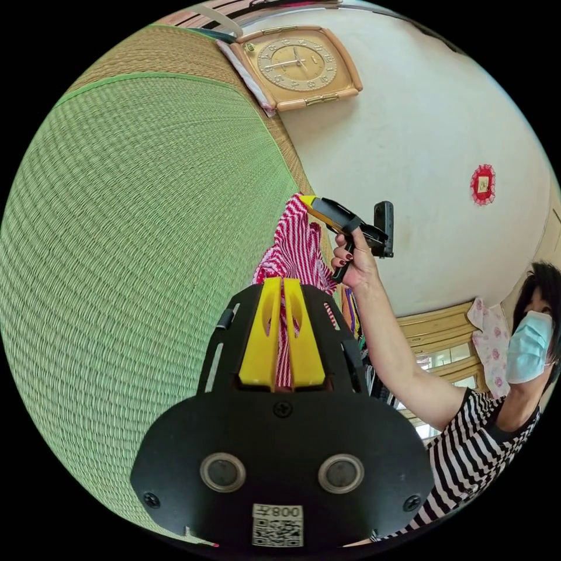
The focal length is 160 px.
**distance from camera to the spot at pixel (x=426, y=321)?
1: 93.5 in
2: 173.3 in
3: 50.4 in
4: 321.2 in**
3

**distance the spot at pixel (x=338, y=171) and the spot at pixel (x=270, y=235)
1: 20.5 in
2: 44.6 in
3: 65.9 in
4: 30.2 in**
1

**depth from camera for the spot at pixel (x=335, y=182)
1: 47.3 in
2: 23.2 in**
2

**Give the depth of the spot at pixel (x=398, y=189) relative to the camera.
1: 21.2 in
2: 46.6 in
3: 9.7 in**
1

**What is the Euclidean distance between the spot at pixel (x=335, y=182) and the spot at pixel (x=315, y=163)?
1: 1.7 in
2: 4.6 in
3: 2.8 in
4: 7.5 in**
2

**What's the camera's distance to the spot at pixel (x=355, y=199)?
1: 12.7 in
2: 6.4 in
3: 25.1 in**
3

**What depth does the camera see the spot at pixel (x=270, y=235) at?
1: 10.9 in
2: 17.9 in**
1

